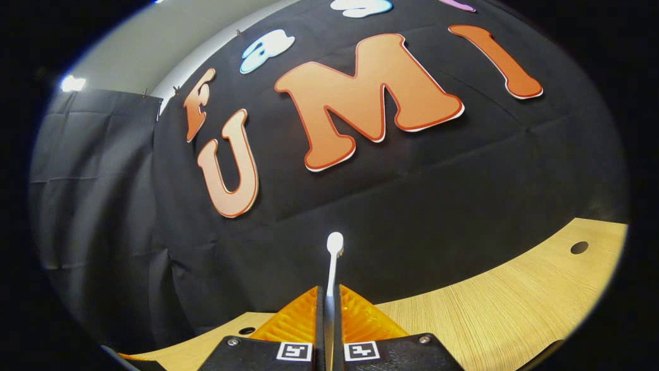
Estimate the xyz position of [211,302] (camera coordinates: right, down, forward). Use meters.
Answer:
(-0.453, 0.496, 0.547)

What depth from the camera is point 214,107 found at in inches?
23.10

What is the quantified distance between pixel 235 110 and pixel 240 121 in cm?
6.2

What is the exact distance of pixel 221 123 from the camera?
0.566 metres

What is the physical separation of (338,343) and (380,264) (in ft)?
1.198

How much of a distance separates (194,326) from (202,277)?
31.8 cm

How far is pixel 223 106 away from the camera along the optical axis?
22.27 inches

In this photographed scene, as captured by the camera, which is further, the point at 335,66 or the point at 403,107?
the point at 335,66

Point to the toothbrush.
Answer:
(333, 251)

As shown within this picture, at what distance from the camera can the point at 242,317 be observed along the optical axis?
19.98 inches

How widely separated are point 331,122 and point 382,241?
303 millimetres

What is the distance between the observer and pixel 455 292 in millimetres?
311

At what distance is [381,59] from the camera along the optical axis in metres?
0.359

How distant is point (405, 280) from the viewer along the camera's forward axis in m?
0.376

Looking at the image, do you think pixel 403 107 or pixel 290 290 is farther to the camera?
pixel 290 290

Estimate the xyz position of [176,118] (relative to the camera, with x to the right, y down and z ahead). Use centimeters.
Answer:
(-70.3, -37.5, 69.0)

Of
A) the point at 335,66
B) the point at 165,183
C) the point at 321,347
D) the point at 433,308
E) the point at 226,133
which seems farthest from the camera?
the point at 165,183

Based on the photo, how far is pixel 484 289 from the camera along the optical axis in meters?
0.260
